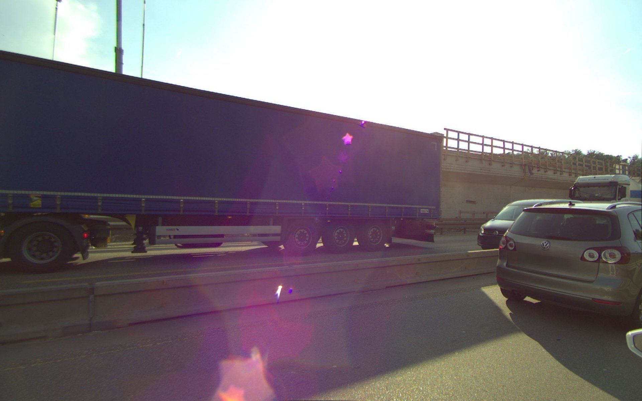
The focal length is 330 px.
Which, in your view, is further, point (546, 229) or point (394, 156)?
point (394, 156)

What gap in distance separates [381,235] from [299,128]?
4.33 m

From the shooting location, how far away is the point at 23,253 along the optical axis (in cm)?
668

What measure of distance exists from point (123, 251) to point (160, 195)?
9.50 ft

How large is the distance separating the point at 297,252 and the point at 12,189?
6173 mm

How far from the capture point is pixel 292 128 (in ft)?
29.7

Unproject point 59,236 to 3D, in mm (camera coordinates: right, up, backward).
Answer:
(-5395, -663, -6720)

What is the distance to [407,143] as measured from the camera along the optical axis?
11.3 m

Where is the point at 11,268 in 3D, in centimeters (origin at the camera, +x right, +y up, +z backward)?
(-609, -123, -643)

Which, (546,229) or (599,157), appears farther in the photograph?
(599,157)

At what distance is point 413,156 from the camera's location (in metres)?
11.4

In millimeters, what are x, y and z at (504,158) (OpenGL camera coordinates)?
(14258, 3372, -25984)

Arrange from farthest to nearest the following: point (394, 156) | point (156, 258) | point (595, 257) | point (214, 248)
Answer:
1. point (394, 156)
2. point (214, 248)
3. point (156, 258)
4. point (595, 257)

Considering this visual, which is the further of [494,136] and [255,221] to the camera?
[494,136]

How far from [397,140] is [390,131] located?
14.6 inches

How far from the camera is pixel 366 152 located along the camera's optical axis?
407 inches

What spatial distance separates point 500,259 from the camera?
174 inches

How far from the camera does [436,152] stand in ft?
39.4

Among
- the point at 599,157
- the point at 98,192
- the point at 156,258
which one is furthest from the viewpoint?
the point at 599,157

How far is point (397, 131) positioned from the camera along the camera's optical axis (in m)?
11.0

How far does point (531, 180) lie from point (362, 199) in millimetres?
25255

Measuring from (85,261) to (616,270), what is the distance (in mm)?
9329

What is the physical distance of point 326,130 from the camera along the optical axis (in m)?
9.59
